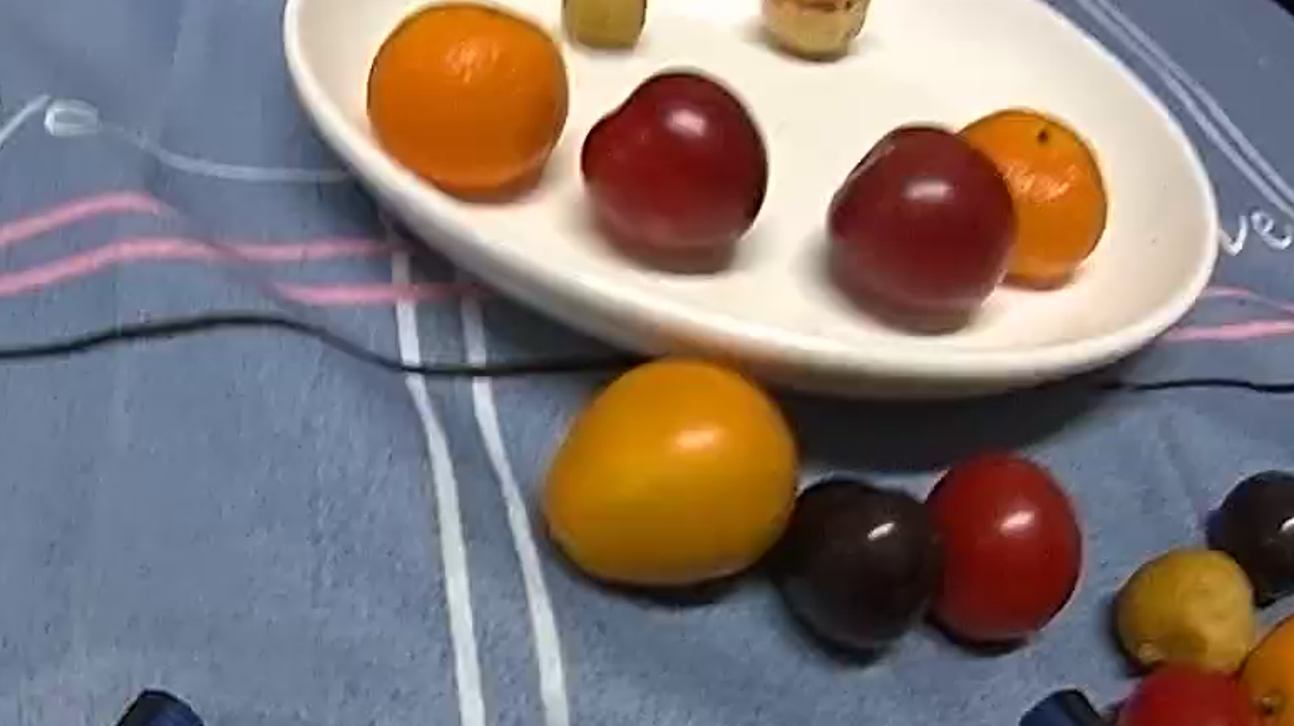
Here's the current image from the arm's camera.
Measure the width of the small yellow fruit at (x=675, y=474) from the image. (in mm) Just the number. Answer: 39
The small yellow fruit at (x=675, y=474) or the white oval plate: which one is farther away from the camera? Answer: white oval plate
